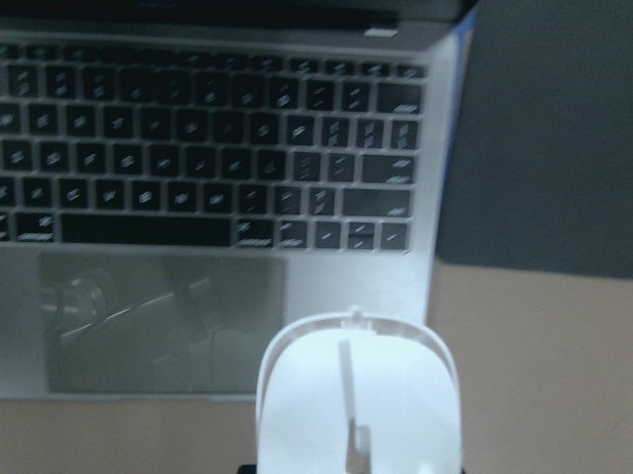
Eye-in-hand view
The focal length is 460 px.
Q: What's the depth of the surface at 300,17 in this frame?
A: 22.8 cm
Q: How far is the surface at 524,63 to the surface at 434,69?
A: 5.5 cm
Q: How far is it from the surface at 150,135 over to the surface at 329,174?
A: 9.8 cm
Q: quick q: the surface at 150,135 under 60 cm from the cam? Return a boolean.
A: true
